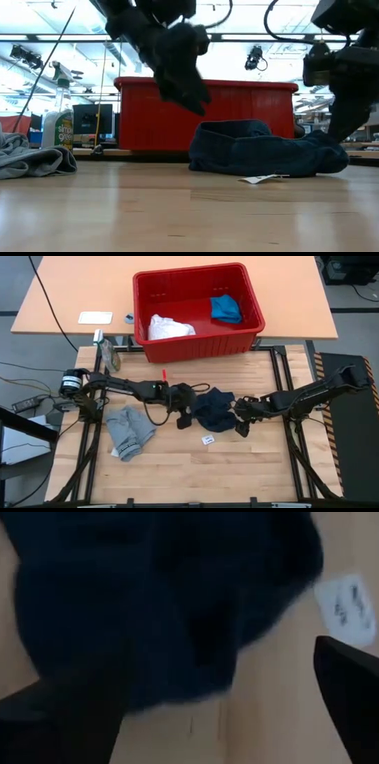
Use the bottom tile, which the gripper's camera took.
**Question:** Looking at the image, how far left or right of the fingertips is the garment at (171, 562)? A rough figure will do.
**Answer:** Looks like 0.03 m to the left.

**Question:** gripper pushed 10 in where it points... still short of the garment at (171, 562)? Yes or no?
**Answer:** no

